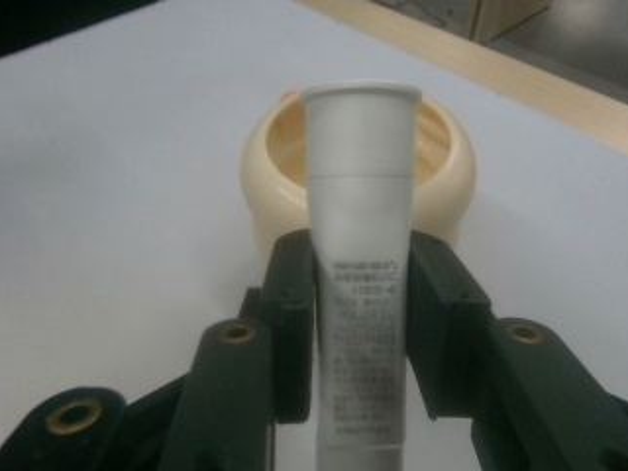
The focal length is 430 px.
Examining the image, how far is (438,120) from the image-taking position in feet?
0.644

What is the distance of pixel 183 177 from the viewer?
1.043ft

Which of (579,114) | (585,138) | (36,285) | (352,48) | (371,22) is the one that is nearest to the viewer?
(36,285)

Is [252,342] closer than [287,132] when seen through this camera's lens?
Yes

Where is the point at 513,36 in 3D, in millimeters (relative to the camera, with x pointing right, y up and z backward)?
(832, 832, -1758)

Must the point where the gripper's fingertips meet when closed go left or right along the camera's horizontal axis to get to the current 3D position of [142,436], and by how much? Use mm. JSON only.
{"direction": "left", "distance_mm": 35}

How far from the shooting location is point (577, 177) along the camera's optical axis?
300 millimetres

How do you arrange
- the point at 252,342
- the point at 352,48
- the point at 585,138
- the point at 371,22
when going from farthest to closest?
the point at 371,22 → the point at 352,48 → the point at 585,138 → the point at 252,342

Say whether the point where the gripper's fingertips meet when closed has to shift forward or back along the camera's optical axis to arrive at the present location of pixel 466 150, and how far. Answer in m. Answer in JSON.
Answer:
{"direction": "forward", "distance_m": 0.062}

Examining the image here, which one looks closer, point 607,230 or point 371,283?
point 371,283

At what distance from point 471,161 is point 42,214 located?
286mm

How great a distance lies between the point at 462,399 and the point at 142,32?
512mm

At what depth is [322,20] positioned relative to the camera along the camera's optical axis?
468mm

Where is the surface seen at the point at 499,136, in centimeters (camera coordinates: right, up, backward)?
(14.6, 7.8, -33.2)

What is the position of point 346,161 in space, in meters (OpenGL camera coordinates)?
(0.005, 0.012, -0.072)

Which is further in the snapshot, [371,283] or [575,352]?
[575,352]

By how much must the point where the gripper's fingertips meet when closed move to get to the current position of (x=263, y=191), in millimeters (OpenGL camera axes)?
(-30, 24, -61)

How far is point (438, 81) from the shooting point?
38.3 cm

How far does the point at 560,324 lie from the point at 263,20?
0.423 meters

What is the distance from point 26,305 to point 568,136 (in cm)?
39.6

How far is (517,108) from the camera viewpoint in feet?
1.159

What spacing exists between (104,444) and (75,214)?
0.936ft

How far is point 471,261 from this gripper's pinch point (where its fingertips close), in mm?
170

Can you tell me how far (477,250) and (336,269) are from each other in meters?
0.211

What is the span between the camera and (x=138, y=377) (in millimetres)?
223

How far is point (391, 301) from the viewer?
82mm

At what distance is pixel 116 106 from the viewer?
1.245 feet
